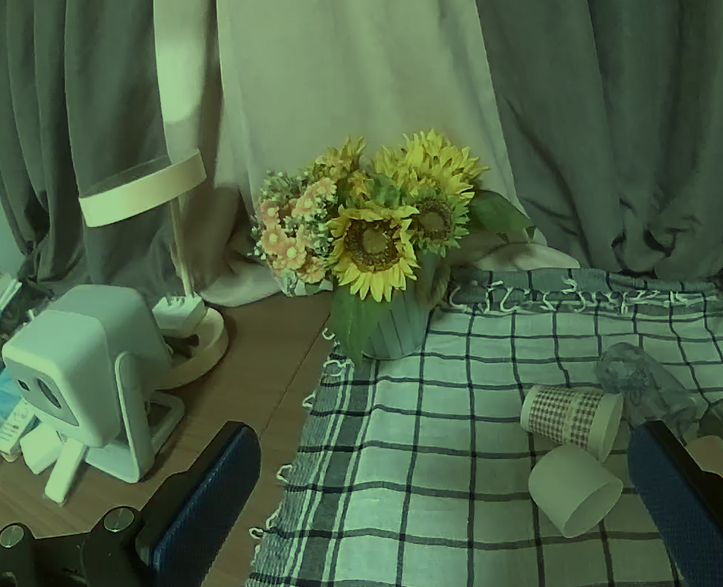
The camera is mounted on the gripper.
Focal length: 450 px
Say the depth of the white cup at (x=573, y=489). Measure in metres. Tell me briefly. In this image, the depth of the white cup at (x=573, y=489) is roughly 0.310 meters.
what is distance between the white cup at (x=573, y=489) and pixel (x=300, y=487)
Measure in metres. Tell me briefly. Going straight from the white cup at (x=573, y=489) to pixel (x=300, y=487) covers 0.265 meters.
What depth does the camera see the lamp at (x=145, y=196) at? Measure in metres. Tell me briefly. The camera is separated from the lamp at (x=145, y=196) by 0.479 meters.
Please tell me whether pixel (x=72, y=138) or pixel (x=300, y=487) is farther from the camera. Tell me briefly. Out of pixel (x=72, y=138) and pixel (x=300, y=487), the one further from the camera is pixel (x=72, y=138).
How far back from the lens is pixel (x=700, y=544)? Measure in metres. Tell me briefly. The camera is separated from pixel (x=700, y=544) by 0.056 meters.
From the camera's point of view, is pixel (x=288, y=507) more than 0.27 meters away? yes
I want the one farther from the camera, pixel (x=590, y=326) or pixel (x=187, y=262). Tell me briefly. Of the pair pixel (x=590, y=326) and pixel (x=187, y=262), the one farther out is pixel (x=187, y=262).
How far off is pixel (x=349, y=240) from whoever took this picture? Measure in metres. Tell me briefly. The distance from the camera to pixel (x=349, y=240) is 0.436 meters.
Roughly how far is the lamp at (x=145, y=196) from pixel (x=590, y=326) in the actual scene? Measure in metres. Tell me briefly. From the lamp at (x=145, y=196) to pixel (x=590, y=326) it is 0.609 meters.
